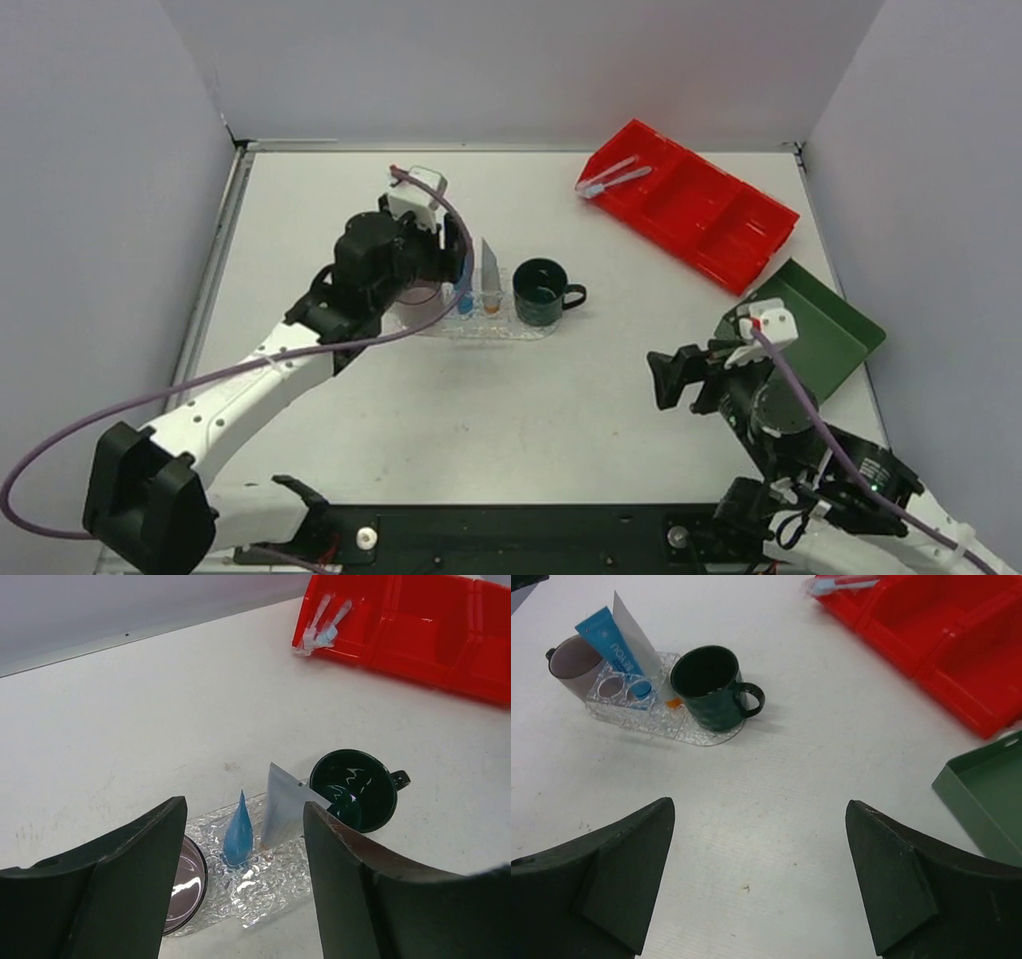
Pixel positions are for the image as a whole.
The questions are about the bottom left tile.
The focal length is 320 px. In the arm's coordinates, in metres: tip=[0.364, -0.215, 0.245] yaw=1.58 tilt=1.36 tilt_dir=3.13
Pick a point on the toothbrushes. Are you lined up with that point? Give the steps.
Toothbrushes: at (328, 636)
Going straight down, the gripper lands at: (238, 857)
Offset right in the picture ~ 0.114 m
Offset up in the picture ~ 0.305 m
Picture right, in the arm's axes = (cos(yaw), sin(yaw)) = (cos(1.58), sin(1.58)) = (-0.009, 1.000)
Picture up, in the arm's axes = (-sin(yaw), cos(yaw)) = (-1.000, -0.009)
Move = offset right * picture right + offset up * picture up = 0.114 * (-0.009, 1.000) + 0.305 * (-1.000, -0.009) = (-0.306, 0.111) m
Target = tip + move = (0.364, -0.215) + (-0.306, 0.111) = (0.058, -0.104) m
Length of the move = sqrt((-0.306)**2 + 0.111**2) = 0.326 m
Lined up (within 0.02 m)? 0.326 >= 0.02, so no
